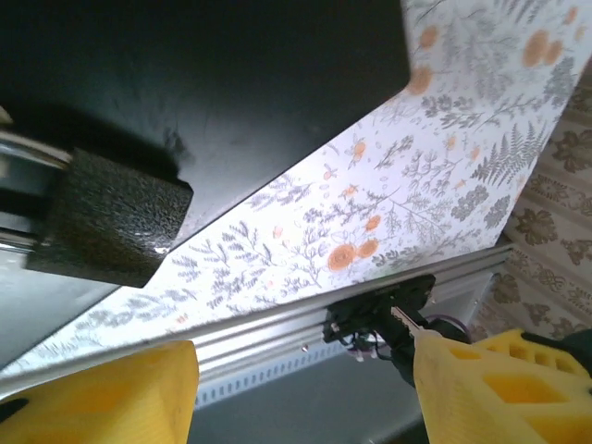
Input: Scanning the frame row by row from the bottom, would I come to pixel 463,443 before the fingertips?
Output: yes
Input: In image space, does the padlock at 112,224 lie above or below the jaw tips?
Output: above
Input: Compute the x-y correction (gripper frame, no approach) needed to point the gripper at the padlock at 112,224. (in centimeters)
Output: left 4.5, up 3.5
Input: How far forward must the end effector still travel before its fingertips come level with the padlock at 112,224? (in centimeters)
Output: 0.5
